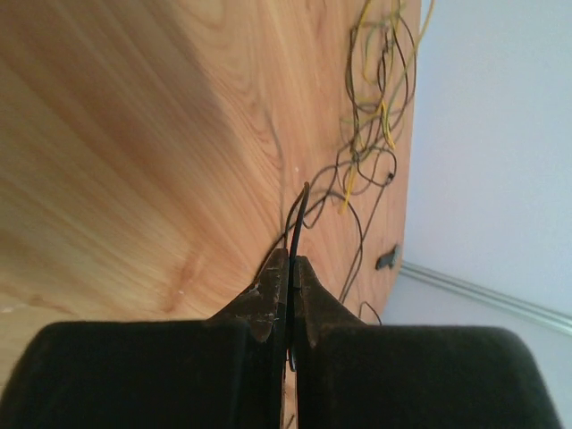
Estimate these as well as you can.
Find the distance between the spot at pixel (126, 182) and the camera. Answer in cm.
Approx. 13.0 centimeters
Can you tell me which is farther away, the spot at pixel (485, 248) or the spot at pixel (257, 237)?
The spot at pixel (485, 248)
What's the depth of the spot at pixel (486, 21) in this frame? Answer in cm.
Approx. 41.7 centimeters
quick q: the spot at pixel (24, 19) farther from cam than the spot at pixel (118, 167)? True or false?
False
i need the depth for the spot at pixel (22, 63)
Answer in cm.
Approx. 9.2 centimeters
If you measured straight from the spot at pixel (257, 237) to the spot at pixel (22, 63) with a ruler, what would you get? Answer in cm.
Approx. 15.5 centimeters
